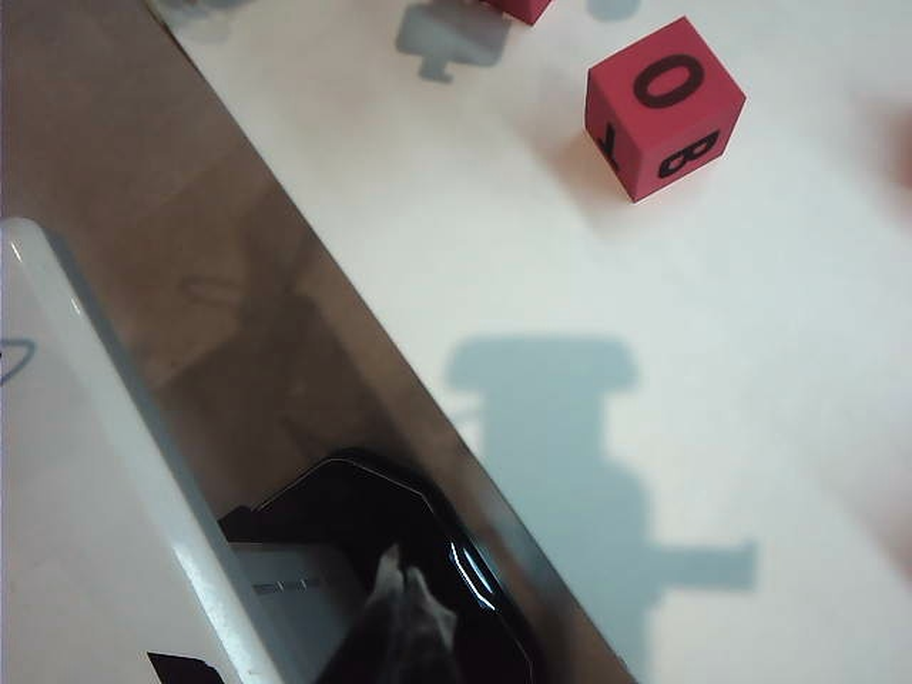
Tell me whether the red block at (663, 100) is above or below the gripper axis in the wrist view, and how far. (Unit: m) Answer: Up: 0.022 meters
If I'm looking through this camera, how far away is the red block at (663, 100) in m? Answer: 0.286 meters
Tell me whether the red block at (663, 100) is left or right of the end effector. Answer: Right
